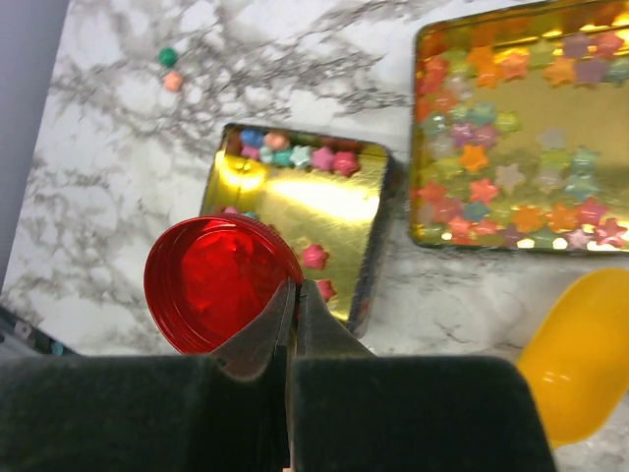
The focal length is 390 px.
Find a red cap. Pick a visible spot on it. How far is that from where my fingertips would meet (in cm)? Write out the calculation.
Where the fingertips would meet: at (302, 289), depth ~ 14.9 cm
Red cap: at (214, 269), depth ~ 15.6 cm
Ahead = object depth - fingertip depth = 15.6 - 14.9 = 0.7 cm
Right of the fingertips ~ -3.6 cm
Down from the fingertips ~ -0.7 cm
Straight-line distance = sqrt(ahead**2 + right**2 + down**2) = sqrt(0.7**2 + (-3.6)**2 + (-0.7)**2) = 3.7 cm
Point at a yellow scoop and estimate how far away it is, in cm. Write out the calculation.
Location: (573, 364)
Opposite edges: (573, 284), (573, 442)
Apparent span = 442 - 284 = 158 px
Actual span ~ 10.3 cm
Depth = focal length * actual span / apparent span = 390 * 10.3 / 158 = 25.4 cm
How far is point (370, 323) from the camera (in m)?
0.349
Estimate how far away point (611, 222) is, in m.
0.271
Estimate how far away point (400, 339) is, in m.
0.336
